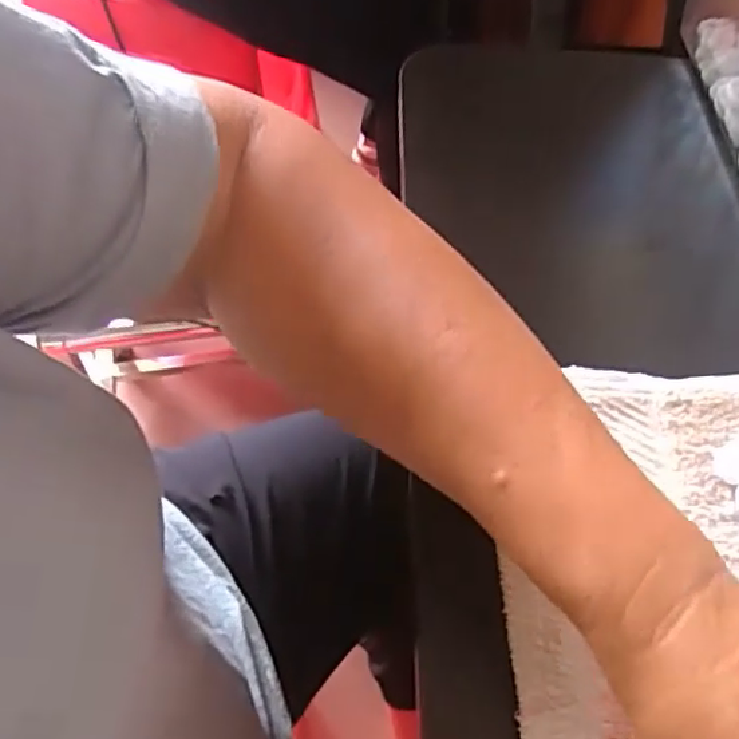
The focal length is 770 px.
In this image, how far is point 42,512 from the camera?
0.231 metres

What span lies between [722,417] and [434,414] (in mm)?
147

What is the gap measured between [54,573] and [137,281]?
0.104 metres

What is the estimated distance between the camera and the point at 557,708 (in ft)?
0.832

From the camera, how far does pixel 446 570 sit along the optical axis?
563 millimetres

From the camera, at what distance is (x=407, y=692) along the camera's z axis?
75.1 centimetres

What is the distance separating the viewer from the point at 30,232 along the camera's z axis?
22.9cm

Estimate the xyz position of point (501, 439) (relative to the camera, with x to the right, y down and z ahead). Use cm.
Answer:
(4.1, 2.2, 23.2)

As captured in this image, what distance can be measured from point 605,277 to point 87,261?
0.803 ft

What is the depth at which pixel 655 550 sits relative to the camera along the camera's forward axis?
0.210 meters

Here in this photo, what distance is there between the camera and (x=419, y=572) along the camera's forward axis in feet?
1.853

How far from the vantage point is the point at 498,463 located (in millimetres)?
230

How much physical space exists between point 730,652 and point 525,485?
0.070 meters

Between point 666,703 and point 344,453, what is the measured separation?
14.43 inches

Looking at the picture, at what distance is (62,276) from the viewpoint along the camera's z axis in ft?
0.791

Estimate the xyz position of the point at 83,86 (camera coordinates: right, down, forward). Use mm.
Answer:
(-83, -82, 236)

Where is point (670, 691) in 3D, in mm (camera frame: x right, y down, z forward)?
(80, 86, 197)
